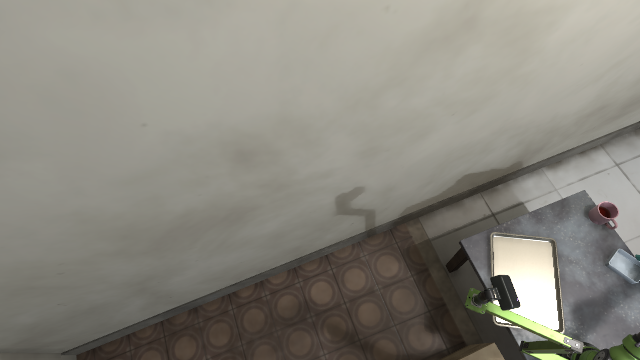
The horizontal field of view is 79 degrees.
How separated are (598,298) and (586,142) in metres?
1.043

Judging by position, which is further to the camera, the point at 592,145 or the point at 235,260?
the point at 592,145

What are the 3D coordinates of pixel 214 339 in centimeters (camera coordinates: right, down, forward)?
(-57.7, 87.3, 212.5)

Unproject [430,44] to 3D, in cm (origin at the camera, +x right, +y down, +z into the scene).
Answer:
(27.0, -33.1, 95.0)

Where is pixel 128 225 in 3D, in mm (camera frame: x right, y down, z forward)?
(-579, 138, 1175)

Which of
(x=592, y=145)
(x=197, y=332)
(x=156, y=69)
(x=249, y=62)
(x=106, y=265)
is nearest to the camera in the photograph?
(x=156, y=69)

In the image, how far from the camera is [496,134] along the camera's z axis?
5.321 ft

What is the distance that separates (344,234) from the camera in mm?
2074

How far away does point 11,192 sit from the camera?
0.866 meters

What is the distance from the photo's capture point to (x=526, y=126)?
1668mm

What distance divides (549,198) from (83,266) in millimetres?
2325

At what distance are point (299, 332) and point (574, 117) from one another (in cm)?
172.3

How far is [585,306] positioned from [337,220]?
3.513 ft

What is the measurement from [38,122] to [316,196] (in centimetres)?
94.3

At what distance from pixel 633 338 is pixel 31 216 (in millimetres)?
1781

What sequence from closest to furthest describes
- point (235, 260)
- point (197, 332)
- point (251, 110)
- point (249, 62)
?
point (249, 62), point (251, 110), point (235, 260), point (197, 332)

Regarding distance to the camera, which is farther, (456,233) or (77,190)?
(456,233)

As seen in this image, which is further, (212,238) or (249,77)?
(212,238)

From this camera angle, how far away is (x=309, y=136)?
43.76 inches

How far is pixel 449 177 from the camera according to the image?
1886 mm

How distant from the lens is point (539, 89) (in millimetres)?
1396

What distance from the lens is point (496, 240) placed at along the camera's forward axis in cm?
170.6

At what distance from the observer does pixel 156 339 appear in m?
2.159
